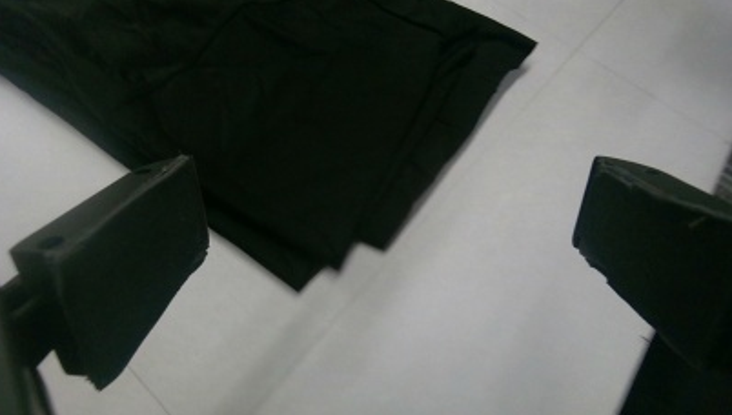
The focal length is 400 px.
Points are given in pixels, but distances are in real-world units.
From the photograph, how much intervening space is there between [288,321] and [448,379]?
0.07 metres

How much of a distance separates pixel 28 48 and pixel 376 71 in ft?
0.58

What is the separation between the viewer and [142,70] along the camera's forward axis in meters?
0.19

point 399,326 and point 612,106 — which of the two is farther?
point 612,106

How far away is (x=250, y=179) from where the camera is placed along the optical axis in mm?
173

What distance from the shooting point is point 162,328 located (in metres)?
0.15

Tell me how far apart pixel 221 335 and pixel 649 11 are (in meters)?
0.36

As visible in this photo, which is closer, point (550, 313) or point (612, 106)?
point (550, 313)

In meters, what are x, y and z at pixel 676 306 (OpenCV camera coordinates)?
(0.054, 0.017, 0.069)

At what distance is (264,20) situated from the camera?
210 millimetres

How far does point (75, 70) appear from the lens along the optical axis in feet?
0.60

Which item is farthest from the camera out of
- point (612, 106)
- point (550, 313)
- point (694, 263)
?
point (612, 106)

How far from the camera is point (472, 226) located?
0.19 meters

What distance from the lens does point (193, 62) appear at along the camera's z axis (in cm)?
19.5

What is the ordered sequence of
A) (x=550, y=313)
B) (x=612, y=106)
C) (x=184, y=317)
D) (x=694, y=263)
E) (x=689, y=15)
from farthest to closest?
(x=689, y=15), (x=612, y=106), (x=550, y=313), (x=184, y=317), (x=694, y=263)

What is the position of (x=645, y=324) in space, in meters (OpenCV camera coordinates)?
(0.126, 0.053, 0.178)

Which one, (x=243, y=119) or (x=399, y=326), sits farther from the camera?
(x=243, y=119)

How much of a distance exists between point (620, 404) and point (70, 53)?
29.2 cm

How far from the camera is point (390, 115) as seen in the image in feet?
0.66

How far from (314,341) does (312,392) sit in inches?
0.73

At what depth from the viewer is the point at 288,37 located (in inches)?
8.30

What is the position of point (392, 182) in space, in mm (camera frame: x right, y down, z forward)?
(12, -12, 186)

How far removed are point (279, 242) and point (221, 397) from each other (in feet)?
0.20
